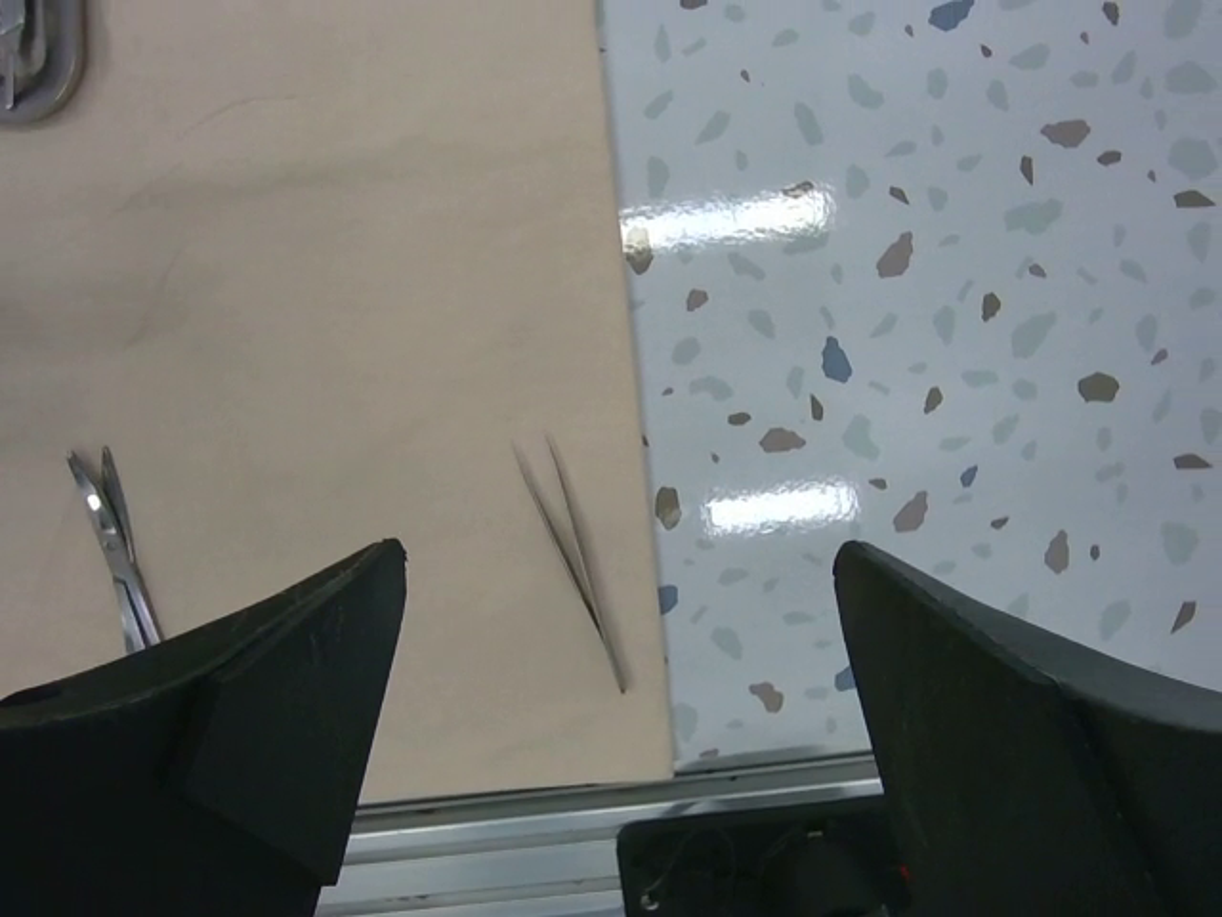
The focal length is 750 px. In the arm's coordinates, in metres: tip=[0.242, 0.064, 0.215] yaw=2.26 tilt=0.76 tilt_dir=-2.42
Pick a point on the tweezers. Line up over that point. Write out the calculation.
Tweezers: at (575, 558)
Spot straight below the gripper: (636, 455)
Gap right in the image ≈ -0.029 m
Gap up in the image ≈ -0.050 m
Image right, in the arm's axes = (cos(yaw), sin(yaw)) = (cos(2.26), sin(2.26)) = (-0.636, 0.772)
Image up, in the arm's axes = (-sin(yaw), cos(yaw)) = (-0.772, -0.636)
Move = gap right * image right + gap up * image up = -0.029 * (-0.636, 0.772) + (-0.050) * (-0.772, -0.636) = (0.057, 0.009) m
New position = tip + move = (0.242, 0.064) + (0.057, 0.009) = (0.299, 0.073) m
Length of the move = sqrt(0.057^2 + 0.009^2) = 0.058 m
Lined up to begin with (within 0.02 m)? 0.058 >= 0.02, so no
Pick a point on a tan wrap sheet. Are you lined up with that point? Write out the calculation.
Tan wrap sheet: at (312, 266)
Spot straight below the gripper: (636, 455)
Gap right in the image ≈ -0.145 m
Gap up in the image ≈ 0.086 m
Image right, in the arm's axes = (cos(yaw), sin(yaw)) = (cos(2.26), sin(2.26)) = (-0.636, 0.772)
Image up, in the arm's axes = (-sin(yaw), cos(yaw)) = (-0.772, -0.636)
Move = gap right * image right + gap up * image up = -0.145 * (-0.636, 0.772) + 0.086 * (-0.772, -0.636) = (0.026, -0.167) m
New position = tip + move = (0.242, 0.064) + (0.026, -0.167) = (0.268, -0.103) m
Length of the move = sqrt(0.026^2 + (-0.167)^2) = 0.169 m
Lined up (within 0.02 m)? 0.169 >= 0.02, so no
